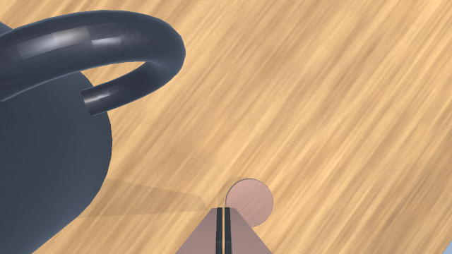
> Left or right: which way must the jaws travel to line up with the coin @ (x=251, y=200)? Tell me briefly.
right
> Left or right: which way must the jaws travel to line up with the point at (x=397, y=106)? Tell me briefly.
right
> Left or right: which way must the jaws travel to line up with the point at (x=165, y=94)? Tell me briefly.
left
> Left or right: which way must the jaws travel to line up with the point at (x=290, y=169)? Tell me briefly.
right
